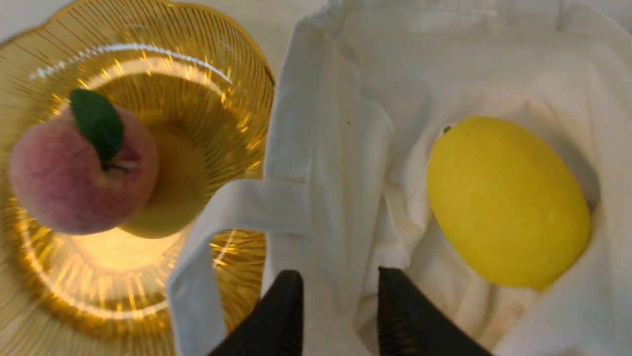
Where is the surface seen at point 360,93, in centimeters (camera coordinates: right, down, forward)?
(2.6, -5.2, 26.0)

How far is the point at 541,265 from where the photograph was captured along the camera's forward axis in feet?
0.71

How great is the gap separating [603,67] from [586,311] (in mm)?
113

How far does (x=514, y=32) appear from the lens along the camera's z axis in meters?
0.22

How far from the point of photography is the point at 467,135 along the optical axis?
0.24 metres

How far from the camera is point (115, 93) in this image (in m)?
0.30

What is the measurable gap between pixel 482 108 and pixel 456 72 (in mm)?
26

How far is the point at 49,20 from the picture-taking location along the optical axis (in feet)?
0.97

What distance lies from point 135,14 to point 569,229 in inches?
11.09

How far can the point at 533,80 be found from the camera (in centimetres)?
24.7

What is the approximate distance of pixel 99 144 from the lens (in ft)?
0.82

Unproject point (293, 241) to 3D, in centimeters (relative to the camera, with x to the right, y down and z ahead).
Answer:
(-1.1, 2.9, 22.2)

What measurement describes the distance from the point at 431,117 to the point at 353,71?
5.5 centimetres

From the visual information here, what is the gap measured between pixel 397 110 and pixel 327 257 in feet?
0.32

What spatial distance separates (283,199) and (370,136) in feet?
0.23

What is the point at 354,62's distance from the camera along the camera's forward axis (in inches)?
9.80

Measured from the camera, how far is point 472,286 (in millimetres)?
245

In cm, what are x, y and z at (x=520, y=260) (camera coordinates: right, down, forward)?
(10.0, 3.8, 21.9)
